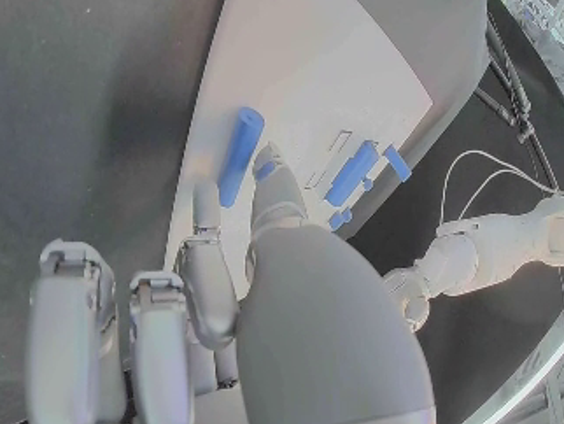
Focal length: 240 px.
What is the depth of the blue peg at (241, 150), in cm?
12.1
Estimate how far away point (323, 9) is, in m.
0.089
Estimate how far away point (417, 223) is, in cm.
67.4
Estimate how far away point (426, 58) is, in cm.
17.5
